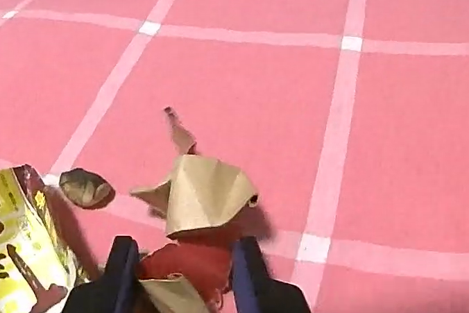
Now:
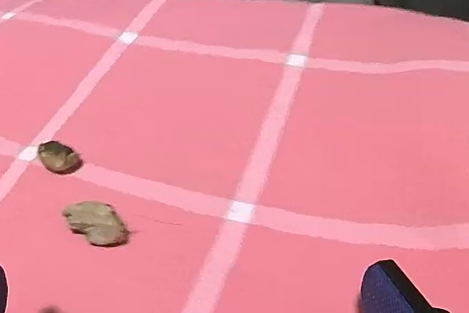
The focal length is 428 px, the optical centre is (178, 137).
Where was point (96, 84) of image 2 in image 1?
[120, 89]
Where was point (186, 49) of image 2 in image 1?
[221, 38]
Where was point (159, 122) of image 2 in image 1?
[201, 134]
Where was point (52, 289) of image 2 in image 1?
out of view
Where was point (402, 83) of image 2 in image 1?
out of view
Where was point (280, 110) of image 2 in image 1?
[343, 109]
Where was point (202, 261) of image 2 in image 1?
out of view
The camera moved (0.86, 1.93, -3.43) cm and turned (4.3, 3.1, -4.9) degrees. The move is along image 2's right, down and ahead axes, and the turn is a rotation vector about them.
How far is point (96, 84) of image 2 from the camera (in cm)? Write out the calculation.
Match in image 1: (120, 89)
Lens distortion: small
Without the rotation = (120, 89) rotated by (-4.3, -3.1, 4.9) degrees = (100, 115)
Parallax in y = 115 - 84 = 31 px
Pixels from centre = 115 - 137 = -22 px
Depth = (focal length × move down - pixels from centre × move ahead) / parallax = (428 × 1.93 - (-22) × (-3.43)) / 31 = (826.04 - 75.46) / 31 = 750.58 / 31 = 24.2 cm
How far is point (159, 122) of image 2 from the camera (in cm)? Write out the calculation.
Match in image 1: (201, 134)
Lens distortion: small
Without the rotation = (201, 134) rotated by (-4.3, -3.1, 4.9) degrees = (177, 167)
Parallax in y = 167 - 122 = 45 px
Pixels from centre = 167 - 137 = 30 px
Depth = (focal length × move down - pixels from centre × move ahead) / parallax = (428 × 1.93 - 30 × (-3.43)) / 45 = (826.04 - (-102.9)) / 45 = 928.94 / 45 = 20.6 cm
